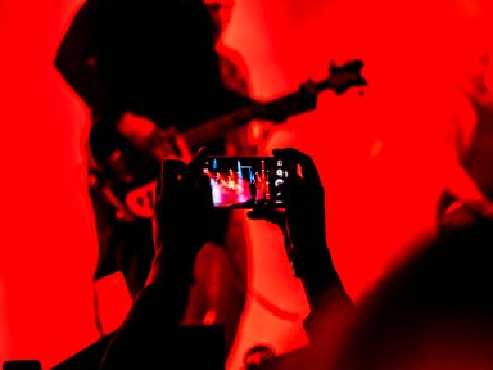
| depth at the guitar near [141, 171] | 11.7 feet |
